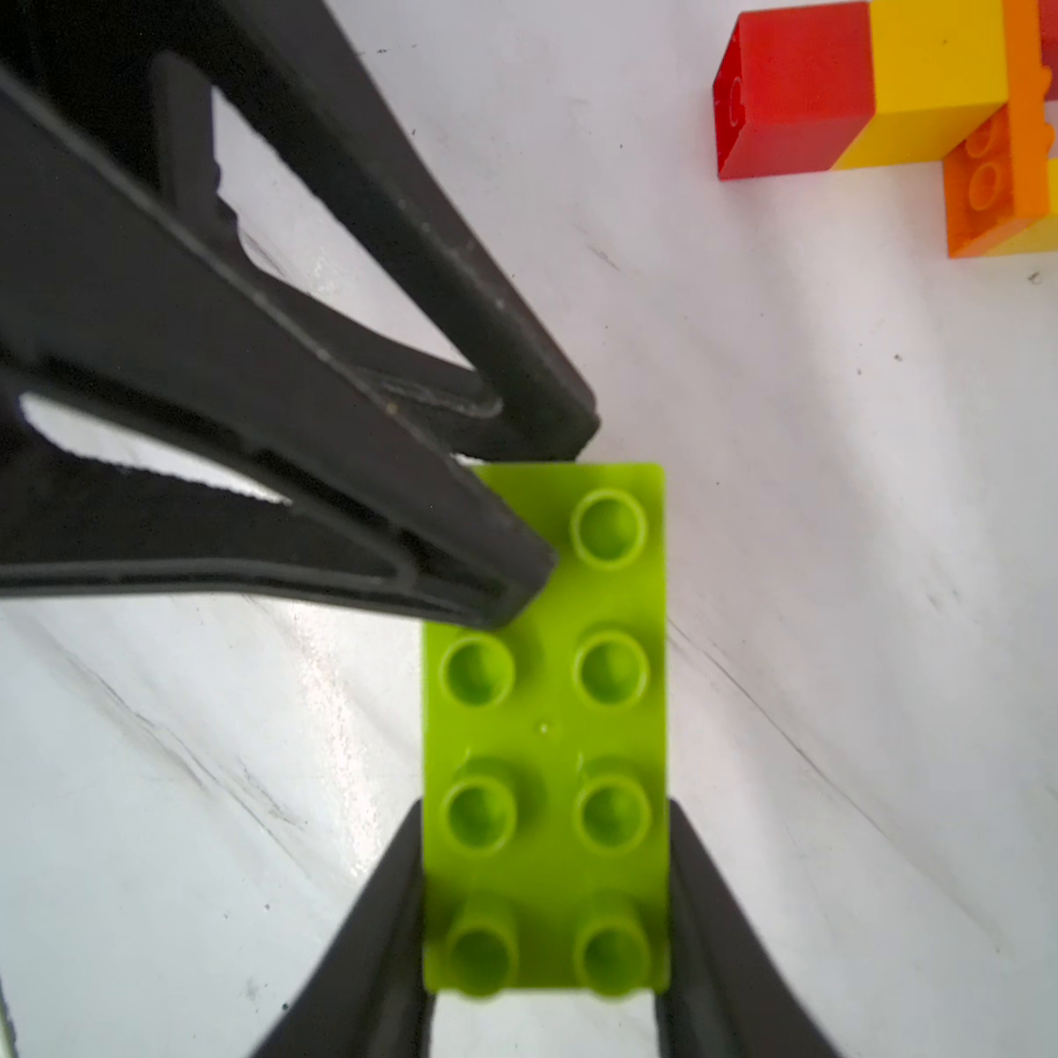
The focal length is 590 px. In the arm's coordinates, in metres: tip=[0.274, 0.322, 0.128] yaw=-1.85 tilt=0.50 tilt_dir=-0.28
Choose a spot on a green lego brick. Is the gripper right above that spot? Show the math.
Green lego brick: pixel (540, 723)
Spot straight below the gripper: (547, 844)
Error right in the image ~ -0.001 m
Error up in the image ~ 0.025 m
Image right, in the arm's axes = (cos(yaw), sin(yaw)) = (cos(-1.85), sin(-1.85)) = (-0.276, -0.961)
Image up, in the arm's axes = (-sin(yaw), cos(yaw)) = (0.961, -0.276)
Move = error right * image right + error up * image up = -0.001 * (-0.276, -0.961) + 0.025 * (0.961, -0.276) = (0.024, -0.006) m
Goal = tip + move = (0.274, 0.322) + (0.024, -0.006) = (0.298, 0.316) m
Length of the move = sqrt(0.024**2 + (-0.006)**2) = 0.025 m
Lined up (within 0.02 m)? 0.025 >= 0.02, so no
